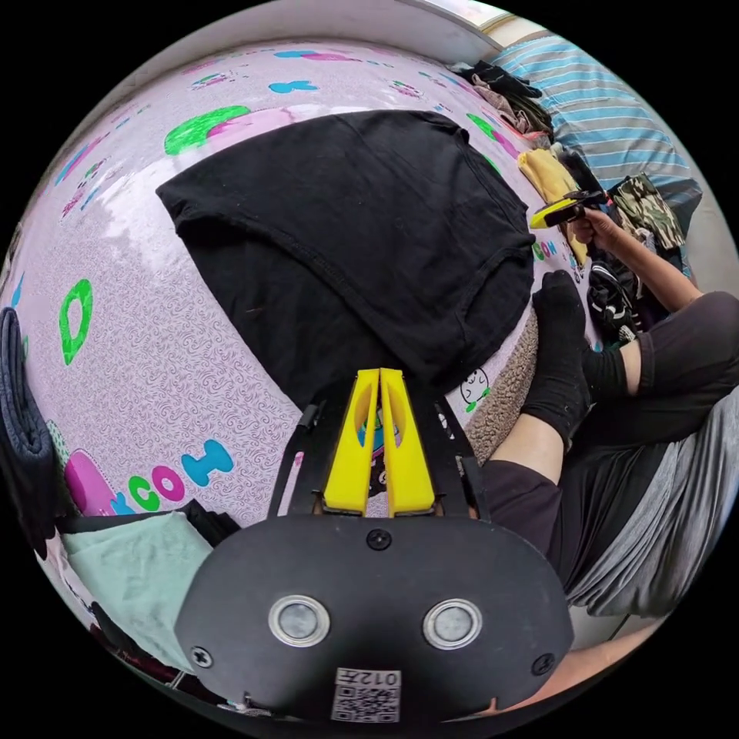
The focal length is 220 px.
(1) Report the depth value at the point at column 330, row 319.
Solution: 169 mm
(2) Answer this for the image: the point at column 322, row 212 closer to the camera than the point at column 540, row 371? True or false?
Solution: true
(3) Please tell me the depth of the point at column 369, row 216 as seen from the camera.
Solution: 176 mm
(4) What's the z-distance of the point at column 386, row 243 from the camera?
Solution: 183 mm
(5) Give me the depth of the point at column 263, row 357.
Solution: 151 mm
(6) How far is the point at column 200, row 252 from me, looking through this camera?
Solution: 129 mm
